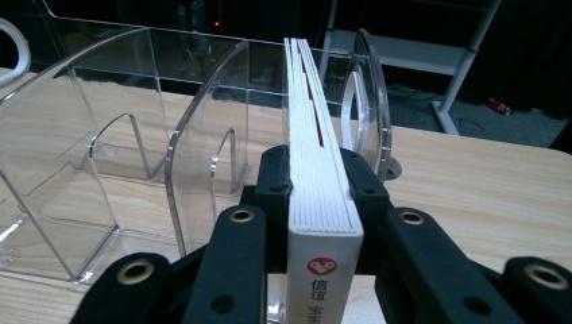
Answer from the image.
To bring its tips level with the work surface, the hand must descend 12 cm.
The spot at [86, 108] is 10 cm above the work surface.
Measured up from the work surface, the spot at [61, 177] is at 7 cm.
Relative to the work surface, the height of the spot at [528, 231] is 0 cm.
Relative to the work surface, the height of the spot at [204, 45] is 12 cm.
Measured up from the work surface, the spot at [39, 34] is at 12 cm.
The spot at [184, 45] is 12 cm above the work surface.
